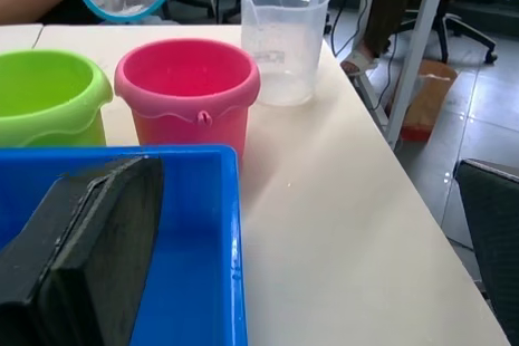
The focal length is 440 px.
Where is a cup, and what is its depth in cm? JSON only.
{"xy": [284, 41], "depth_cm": 45.1}
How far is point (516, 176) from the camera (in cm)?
7.4
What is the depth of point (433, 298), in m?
0.303
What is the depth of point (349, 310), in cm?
29.1
